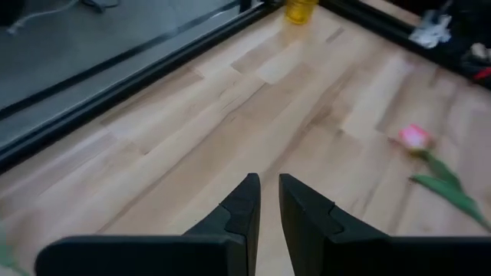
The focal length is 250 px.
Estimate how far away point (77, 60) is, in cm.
154.8
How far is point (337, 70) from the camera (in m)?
0.478
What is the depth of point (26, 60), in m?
1.492
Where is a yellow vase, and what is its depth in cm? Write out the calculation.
Pixel: (294, 14)
Edges: (286, 12), (312, 12)
Apparent span = 312 − 286 = 26 px
Physical span ≈ 5.7 cm
Distance from the camera = focal length × physical span ÷ apparent span = 250 × 5.7 ÷ 26 = 54.8 cm
